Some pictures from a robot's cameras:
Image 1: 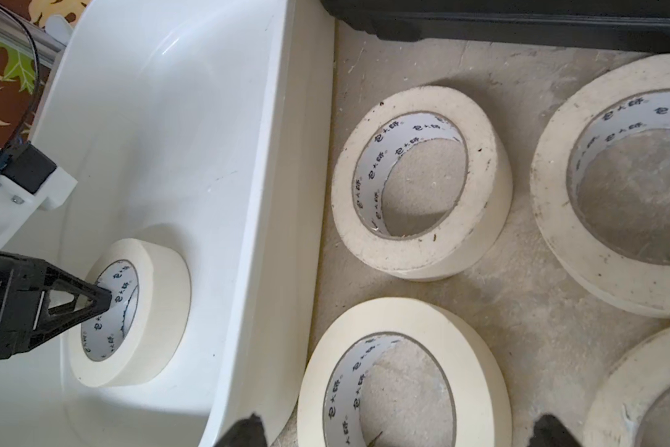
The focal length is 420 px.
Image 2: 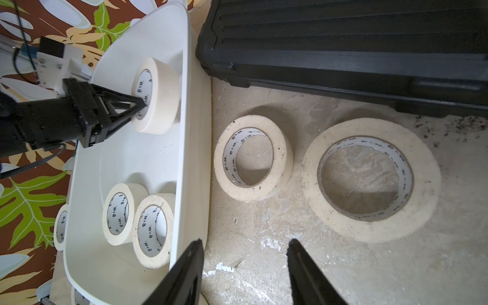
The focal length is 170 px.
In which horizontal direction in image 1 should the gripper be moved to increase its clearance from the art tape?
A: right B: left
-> A
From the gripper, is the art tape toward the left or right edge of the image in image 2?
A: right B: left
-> B
